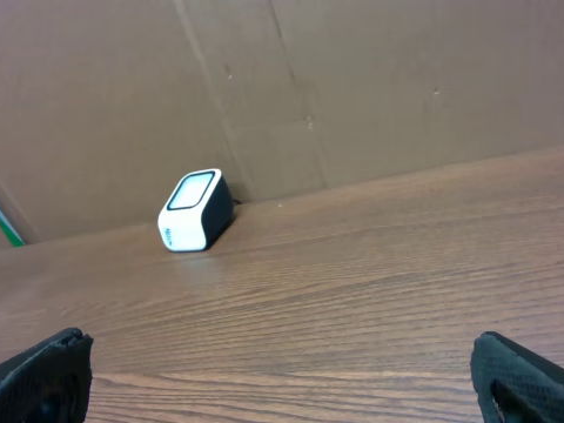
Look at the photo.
1. distance from camera to pixel (98,133)?
around 75.7 cm
2. distance from camera to pixel (475,107)?
around 53.1 cm
3. distance from camera to pixel (301,136)?
around 62.5 cm
4. distance from camera to pixel (555,270)?
around 32.9 cm
5. distance from camera to pixel (411,92)?
around 54.5 cm
6. distance from camera to pixel (227,58)?
around 59.6 cm
7. How far away from the viewer does pixel (327,313) sit?
around 37.9 cm
